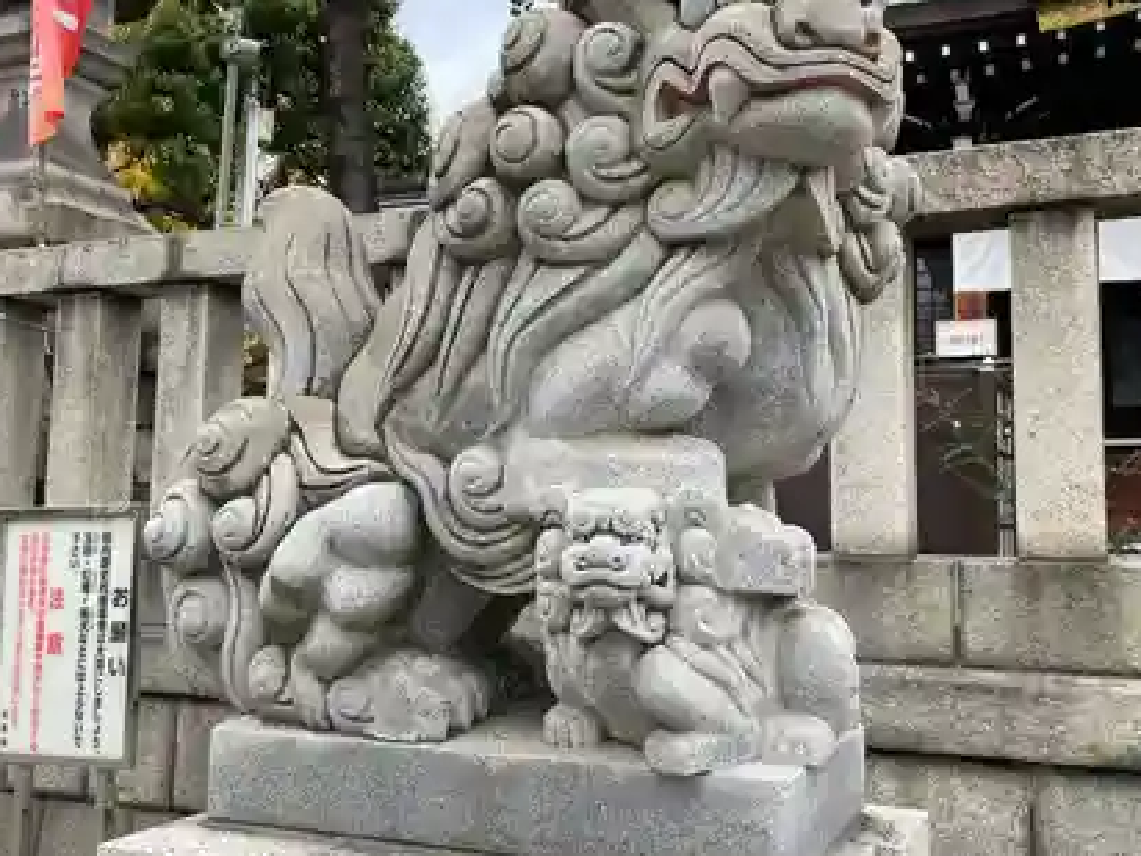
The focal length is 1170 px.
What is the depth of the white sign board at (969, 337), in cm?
632.4
